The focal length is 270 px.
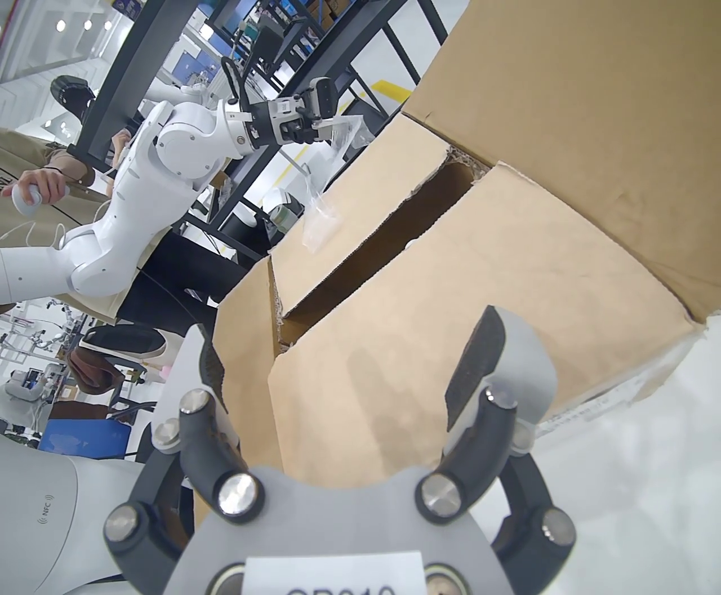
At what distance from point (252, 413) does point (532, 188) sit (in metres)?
0.264

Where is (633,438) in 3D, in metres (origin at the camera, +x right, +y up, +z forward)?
(0.210, -0.109, 0.188)

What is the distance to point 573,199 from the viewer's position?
132 mm

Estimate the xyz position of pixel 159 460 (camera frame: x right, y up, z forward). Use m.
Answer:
(-0.055, -0.047, 0.074)

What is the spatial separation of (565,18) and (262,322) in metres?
0.341

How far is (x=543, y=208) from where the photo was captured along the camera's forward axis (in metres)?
0.137

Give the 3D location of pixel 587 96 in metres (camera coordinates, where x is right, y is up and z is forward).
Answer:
(0.125, 0.106, 0.134)

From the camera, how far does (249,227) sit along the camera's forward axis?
1327 mm

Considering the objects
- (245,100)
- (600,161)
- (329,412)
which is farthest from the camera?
(245,100)

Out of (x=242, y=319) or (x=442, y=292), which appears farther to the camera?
(x=242, y=319)

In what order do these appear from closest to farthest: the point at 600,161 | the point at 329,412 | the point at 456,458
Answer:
the point at 456,458
the point at 600,161
the point at 329,412

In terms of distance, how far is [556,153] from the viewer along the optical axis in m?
0.143

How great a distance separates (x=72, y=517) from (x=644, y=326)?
62.2 cm

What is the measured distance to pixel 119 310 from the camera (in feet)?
2.348

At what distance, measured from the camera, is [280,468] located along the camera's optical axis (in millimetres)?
194

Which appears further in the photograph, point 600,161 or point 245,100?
point 245,100

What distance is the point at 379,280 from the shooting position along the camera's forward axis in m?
0.187

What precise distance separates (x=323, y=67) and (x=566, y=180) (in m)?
0.758

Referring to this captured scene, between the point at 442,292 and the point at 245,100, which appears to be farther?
the point at 245,100

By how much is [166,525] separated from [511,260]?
16.5cm

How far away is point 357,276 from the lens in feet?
0.918

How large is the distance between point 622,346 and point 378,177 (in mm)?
229

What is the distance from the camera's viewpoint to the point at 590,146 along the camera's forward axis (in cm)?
12.9
